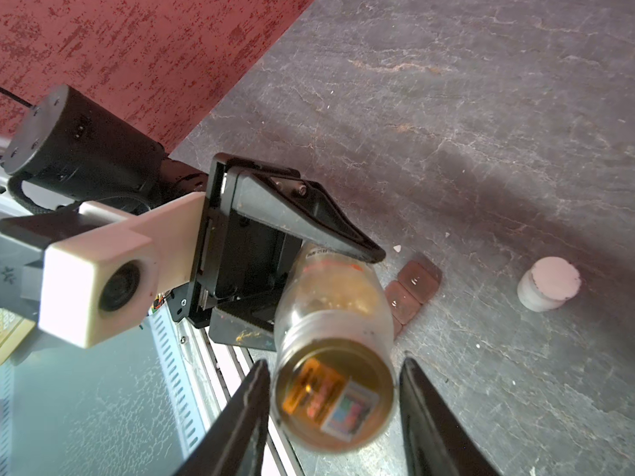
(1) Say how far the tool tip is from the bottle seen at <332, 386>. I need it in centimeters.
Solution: Roughly 0.6 cm.
